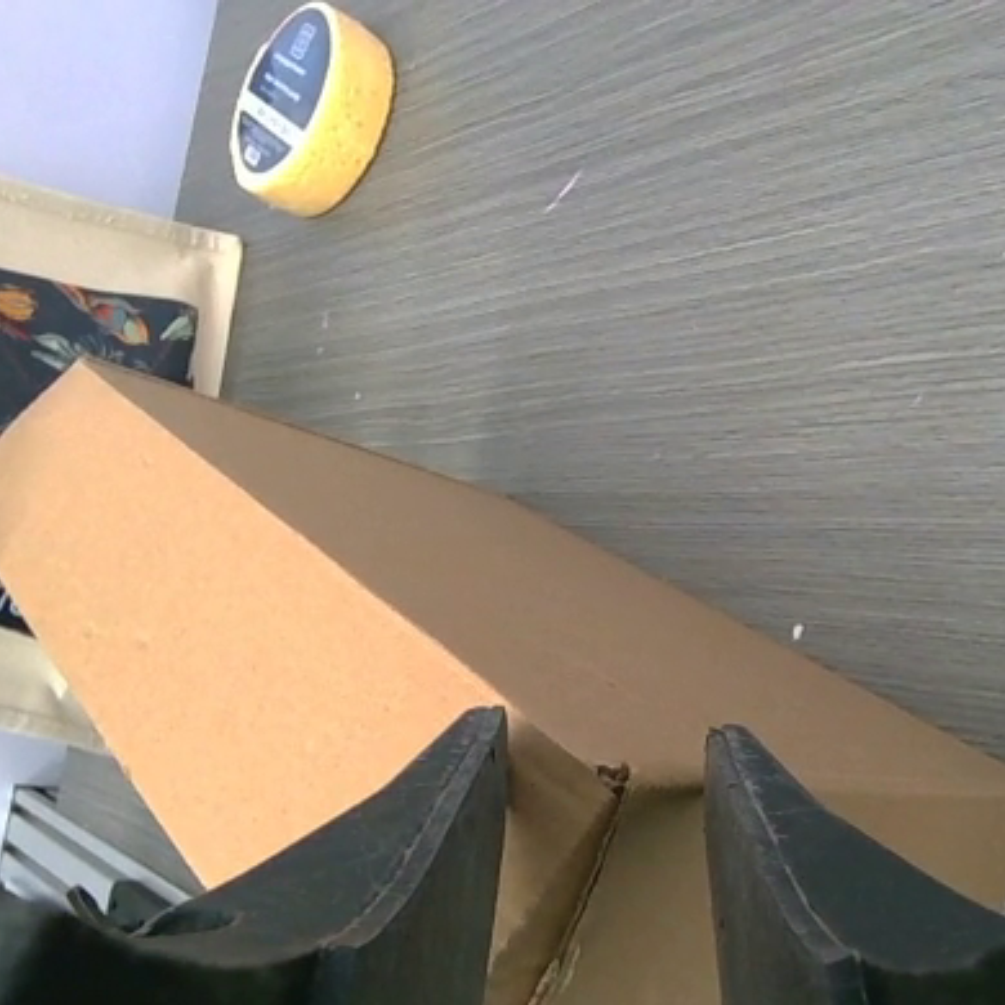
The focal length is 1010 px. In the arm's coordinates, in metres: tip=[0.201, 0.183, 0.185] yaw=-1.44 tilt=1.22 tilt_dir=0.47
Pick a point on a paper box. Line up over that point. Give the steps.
Paper box: at (271, 604)
Going straight down, the gripper lands at: (603, 739)
Offset right in the picture ≈ -0.077 m
Offset up in the picture ≈ 0.030 m
Picture right, in the arm's axes = (cos(yaw), sin(yaw)) = (cos(-1.44), sin(-1.44)) = (0.130, -0.991)
Picture up, in the arm's axes = (-sin(yaw), cos(yaw)) = (0.991, 0.130)
Move = offset right · picture right + offset up · picture up = -0.077 · (0.130, -0.991) + 0.030 · (0.991, 0.130) = (0.020, 0.080) m
Target = tip + move = (0.201, 0.183) + (0.020, 0.080) = (0.221, 0.263) m
Length of the move = √(0.020² + 0.080²) = 0.082 m
Lined up to begin with (within 0.02 m)? 0.082 ≥ 0.02, so no
